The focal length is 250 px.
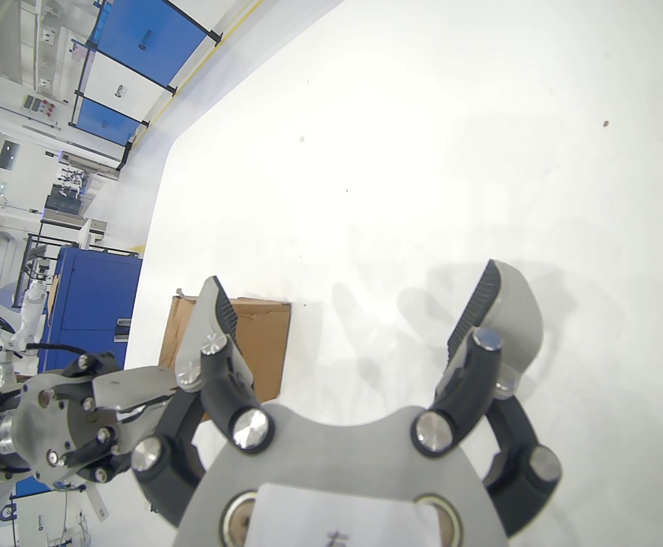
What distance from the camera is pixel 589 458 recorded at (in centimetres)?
10.7

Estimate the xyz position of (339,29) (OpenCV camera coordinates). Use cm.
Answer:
(-0.4, -27.2, 27.9)

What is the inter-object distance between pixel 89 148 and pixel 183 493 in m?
6.256

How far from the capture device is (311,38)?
1.019ft

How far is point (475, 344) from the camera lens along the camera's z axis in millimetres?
75

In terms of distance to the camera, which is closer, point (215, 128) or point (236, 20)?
point (215, 128)

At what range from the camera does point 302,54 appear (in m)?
0.316

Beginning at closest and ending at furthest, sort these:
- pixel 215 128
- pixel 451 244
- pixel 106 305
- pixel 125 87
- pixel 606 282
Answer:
pixel 606 282, pixel 451 244, pixel 215 128, pixel 106 305, pixel 125 87

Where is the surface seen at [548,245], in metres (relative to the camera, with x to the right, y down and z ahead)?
(0.112, -0.009, 0.134)

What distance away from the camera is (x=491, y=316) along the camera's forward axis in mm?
82

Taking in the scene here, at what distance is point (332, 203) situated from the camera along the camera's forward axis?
235 mm

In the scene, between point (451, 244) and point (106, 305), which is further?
point (106, 305)

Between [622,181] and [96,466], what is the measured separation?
1.137 feet

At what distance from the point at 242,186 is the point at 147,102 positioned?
5.238 metres

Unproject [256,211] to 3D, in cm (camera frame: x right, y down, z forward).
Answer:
(-10.7, -6.4, 31.1)

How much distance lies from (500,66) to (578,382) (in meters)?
0.201

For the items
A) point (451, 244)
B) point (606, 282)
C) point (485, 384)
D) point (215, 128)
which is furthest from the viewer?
point (215, 128)

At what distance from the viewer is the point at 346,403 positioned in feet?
0.608

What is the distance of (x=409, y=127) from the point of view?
20.1 centimetres

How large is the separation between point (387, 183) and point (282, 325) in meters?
0.154

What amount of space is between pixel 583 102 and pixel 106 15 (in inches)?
184.32

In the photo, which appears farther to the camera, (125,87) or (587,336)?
(125,87)

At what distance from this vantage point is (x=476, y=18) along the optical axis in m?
0.182
